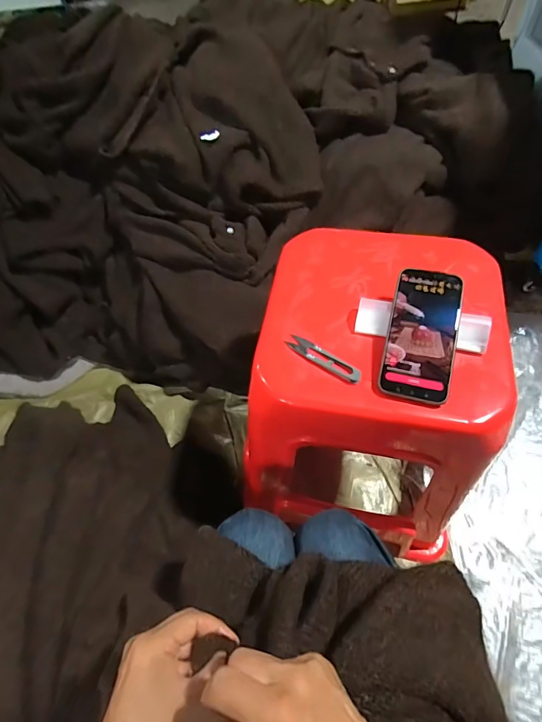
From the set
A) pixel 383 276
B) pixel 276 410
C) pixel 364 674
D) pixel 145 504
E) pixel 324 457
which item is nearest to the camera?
pixel 364 674

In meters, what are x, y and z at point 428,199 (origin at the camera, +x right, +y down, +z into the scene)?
(0.389, -0.398, 0.990)

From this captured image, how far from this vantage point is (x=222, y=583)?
17.65 inches

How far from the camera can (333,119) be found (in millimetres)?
896

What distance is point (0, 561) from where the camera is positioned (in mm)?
652

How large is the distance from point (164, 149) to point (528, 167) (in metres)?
0.81

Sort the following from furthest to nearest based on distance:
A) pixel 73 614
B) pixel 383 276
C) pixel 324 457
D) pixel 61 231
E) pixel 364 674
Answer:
pixel 61 231
pixel 324 457
pixel 73 614
pixel 383 276
pixel 364 674

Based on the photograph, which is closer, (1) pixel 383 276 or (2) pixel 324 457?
(1) pixel 383 276

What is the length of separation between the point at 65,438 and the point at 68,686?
39.7 cm

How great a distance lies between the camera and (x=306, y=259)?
0.58m

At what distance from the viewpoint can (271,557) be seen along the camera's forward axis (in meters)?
0.47

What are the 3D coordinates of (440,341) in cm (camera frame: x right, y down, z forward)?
(19.3, -2.2, 45.6)

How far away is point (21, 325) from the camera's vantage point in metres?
1.02

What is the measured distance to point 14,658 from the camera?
1.920 feet

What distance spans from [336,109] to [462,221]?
41.1cm

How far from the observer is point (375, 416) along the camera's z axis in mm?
461

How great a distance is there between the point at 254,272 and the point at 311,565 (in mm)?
631

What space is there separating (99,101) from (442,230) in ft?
2.84

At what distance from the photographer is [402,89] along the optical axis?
3.054 ft

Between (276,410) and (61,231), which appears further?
(61,231)

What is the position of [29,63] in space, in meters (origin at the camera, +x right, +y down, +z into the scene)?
(-0.525, -0.648, 0.873)

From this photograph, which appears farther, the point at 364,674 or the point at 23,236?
the point at 23,236

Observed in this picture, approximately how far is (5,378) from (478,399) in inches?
44.55
